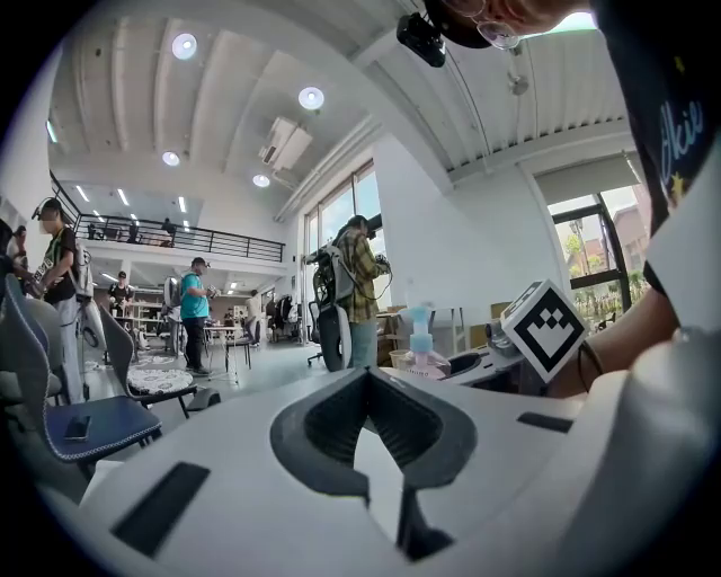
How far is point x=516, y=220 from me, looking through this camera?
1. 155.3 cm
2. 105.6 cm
1. 155.3 cm
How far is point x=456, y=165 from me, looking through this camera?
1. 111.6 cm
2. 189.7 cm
2. 189.7 cm
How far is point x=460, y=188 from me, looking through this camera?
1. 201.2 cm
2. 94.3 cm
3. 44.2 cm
1. 201.2 cm
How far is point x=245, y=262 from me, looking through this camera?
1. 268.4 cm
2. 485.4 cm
2. 485.4 cm
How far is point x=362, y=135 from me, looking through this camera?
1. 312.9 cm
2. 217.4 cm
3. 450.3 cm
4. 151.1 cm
1. 312.9 cm
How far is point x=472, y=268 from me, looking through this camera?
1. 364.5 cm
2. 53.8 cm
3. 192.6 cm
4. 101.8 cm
3. 192.6 cm
